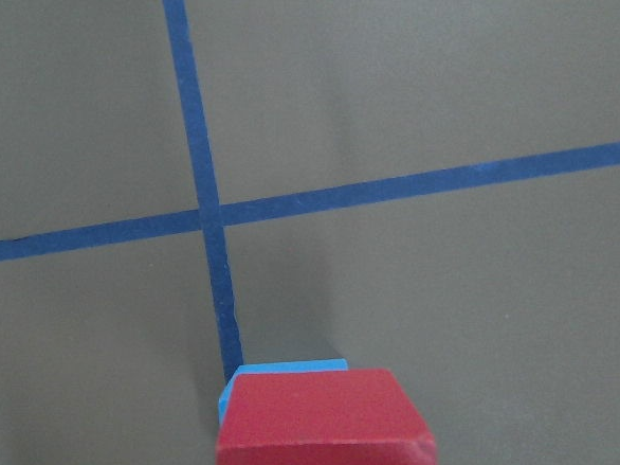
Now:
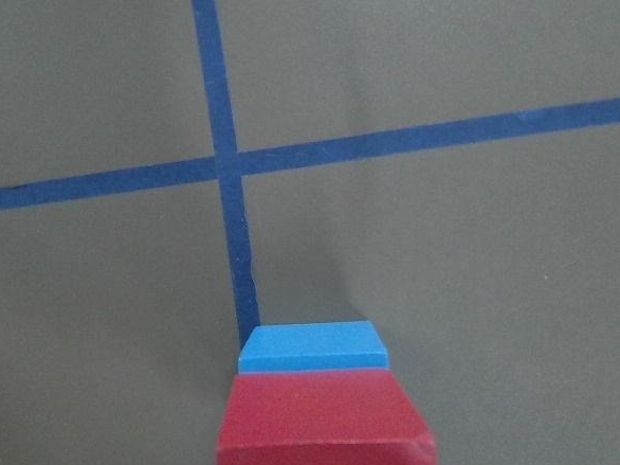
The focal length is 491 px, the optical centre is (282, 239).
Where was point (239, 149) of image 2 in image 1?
[221, 202]
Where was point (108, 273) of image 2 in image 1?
[102, 318]
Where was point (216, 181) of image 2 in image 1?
[200, 232]
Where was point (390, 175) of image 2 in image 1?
[360, 223]
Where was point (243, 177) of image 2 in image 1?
[225, 227]
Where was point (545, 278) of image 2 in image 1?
[505, 316]
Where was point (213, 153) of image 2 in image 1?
[197, 206]
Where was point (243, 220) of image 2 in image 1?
[226, 267]
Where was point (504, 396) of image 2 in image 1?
[472, 428]
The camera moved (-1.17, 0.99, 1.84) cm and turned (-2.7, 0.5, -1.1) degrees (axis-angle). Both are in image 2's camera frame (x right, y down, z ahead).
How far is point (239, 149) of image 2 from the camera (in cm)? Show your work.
Match in image 1: (221, 202)
Lens distortion: small
With the camera's turn undone = (221, 202) rotated by (2.7, -0.5, 1.1) degrees = (217, 177)
Disparity in y = 177 − 149 = 28 px
Pixels from centre = 177 − 239 = -62 px
Depth = (focal length × move down − pixels from centre × move ahead) / disparity = (491 × 0.99 − (-62) × 1.84) / 28 = (486.09 − (-114.08)) / 28 = 600.17 / 28 = 21.4 cm
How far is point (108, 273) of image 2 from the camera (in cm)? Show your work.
Match in image 1: (102, 318)
Lens distortion: small
With the camera's turn undone = (102, 318) rotated by (2.7, -0.5, 1.1) degrees = (97, 291)
Disparity in y = 291 − 273 = 18 px
Pixels from centre = 291 − 239 = 52 px
Depth = (focal length × move down − pixels from centre × move ahead) / disparity = (491 × 0.99 − 52 × 1.84) / 18 = (486.09 − 95.68) / 18 = 390.41 / 18 = 21.7 cm
